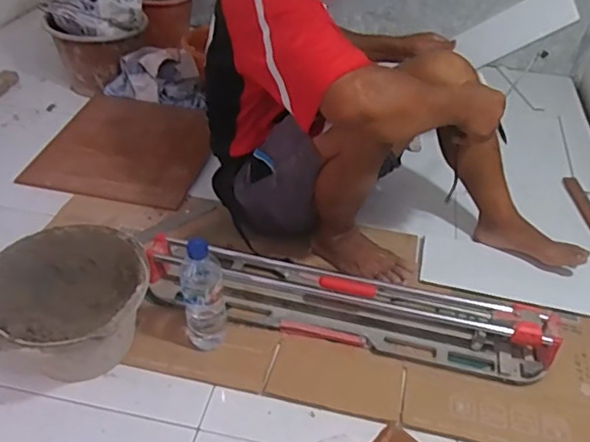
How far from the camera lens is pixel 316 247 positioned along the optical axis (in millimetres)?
1171

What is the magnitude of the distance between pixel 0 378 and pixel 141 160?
644 millimetres

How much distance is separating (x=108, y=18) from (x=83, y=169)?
42.9 centimetres

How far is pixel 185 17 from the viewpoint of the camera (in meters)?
1.880

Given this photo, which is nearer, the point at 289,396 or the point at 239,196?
the point at 289,396

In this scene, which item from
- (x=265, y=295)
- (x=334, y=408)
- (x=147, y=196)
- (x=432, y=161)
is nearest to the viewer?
(x=334, y=408)

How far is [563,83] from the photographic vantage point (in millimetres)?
1799

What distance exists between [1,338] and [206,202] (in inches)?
22.44

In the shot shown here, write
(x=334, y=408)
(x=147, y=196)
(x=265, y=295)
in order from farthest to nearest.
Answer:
(x=147, y=196) > (x=265, y=295) > (x=334, y=408)

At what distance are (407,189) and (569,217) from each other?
37.3cm

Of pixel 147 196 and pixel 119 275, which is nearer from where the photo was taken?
pixel 119 275

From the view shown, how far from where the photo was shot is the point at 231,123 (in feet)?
3.389

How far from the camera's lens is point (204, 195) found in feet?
4.224

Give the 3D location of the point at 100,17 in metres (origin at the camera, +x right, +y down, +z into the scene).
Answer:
(-0.503, -0.529, 1.429)

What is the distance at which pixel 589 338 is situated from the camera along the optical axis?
0.997m

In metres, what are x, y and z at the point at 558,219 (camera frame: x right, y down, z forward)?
(0.593, -0.002, 1.199)

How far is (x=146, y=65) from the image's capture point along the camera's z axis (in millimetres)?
1535

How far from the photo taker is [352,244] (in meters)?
1.091

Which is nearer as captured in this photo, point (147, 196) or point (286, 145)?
point (286, 145)

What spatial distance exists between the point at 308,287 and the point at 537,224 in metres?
0.544

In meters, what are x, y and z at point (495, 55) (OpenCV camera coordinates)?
(0.444, -0.367, 1.187)

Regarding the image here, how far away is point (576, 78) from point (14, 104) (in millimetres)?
1792

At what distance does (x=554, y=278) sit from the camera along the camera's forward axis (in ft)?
3.654
